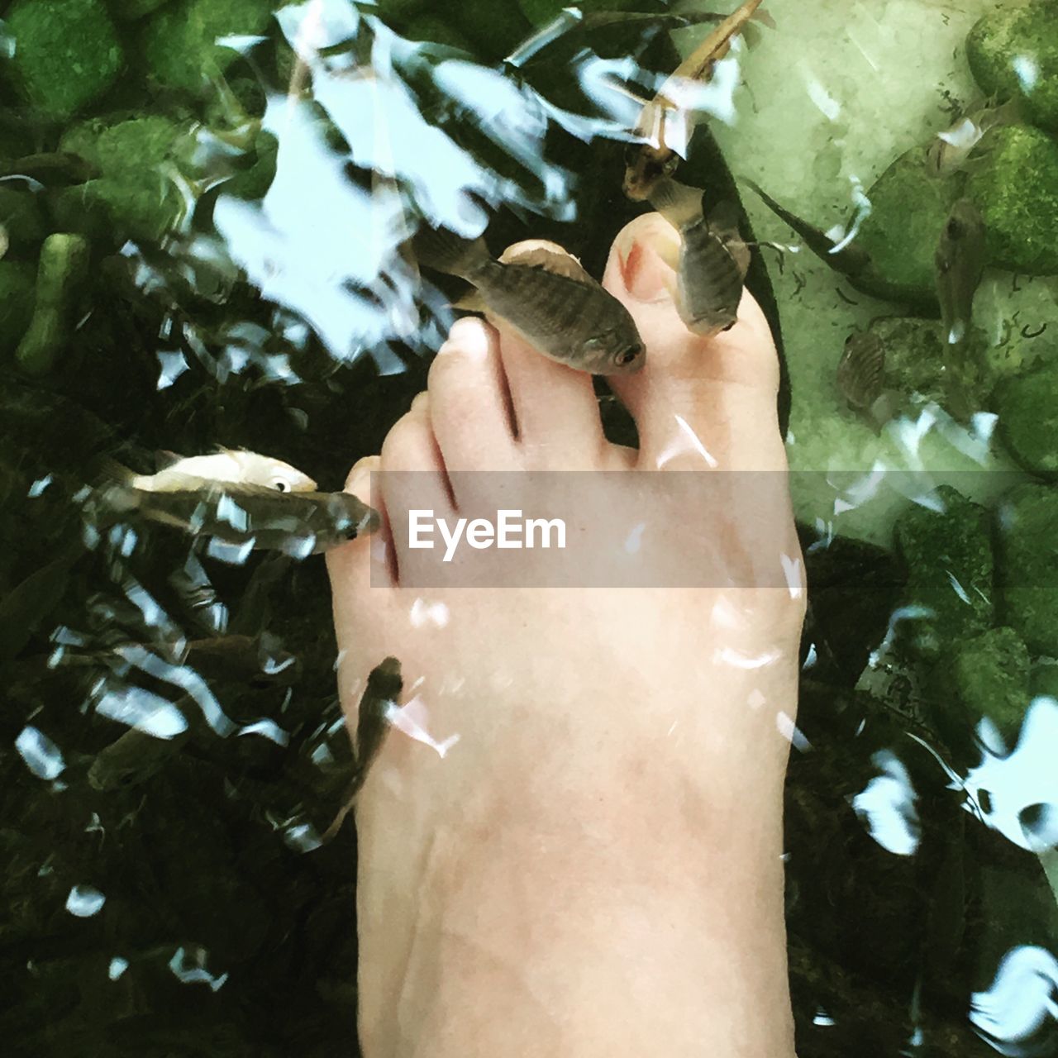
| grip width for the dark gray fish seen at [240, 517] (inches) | 0.6 |
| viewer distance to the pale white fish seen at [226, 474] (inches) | 11.8 |
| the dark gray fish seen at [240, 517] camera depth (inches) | 11.7 |
